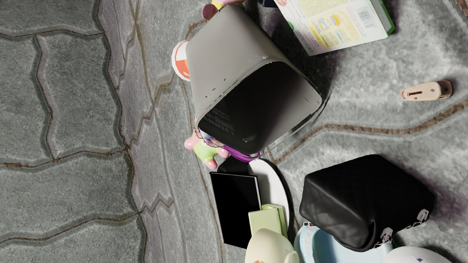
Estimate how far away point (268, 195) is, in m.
0.830
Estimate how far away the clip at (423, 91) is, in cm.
42.9
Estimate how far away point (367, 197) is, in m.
0.409
